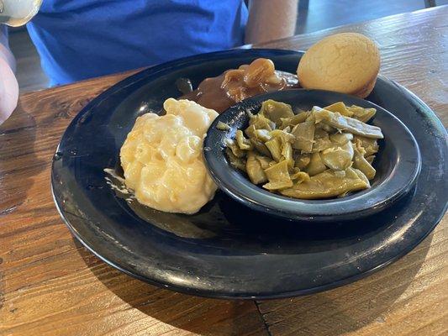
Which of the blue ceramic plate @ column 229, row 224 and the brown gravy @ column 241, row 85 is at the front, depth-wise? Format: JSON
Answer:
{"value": "blue ceramic plate"}
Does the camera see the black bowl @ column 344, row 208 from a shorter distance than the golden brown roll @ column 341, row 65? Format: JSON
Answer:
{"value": true}
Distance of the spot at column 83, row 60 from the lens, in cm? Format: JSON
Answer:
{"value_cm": 74.4}
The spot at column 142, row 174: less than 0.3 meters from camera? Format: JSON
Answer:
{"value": false}
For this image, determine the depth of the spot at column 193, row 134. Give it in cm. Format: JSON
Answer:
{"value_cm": 52.3}
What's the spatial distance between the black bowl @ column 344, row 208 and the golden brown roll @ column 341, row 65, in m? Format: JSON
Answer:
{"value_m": 0.169}
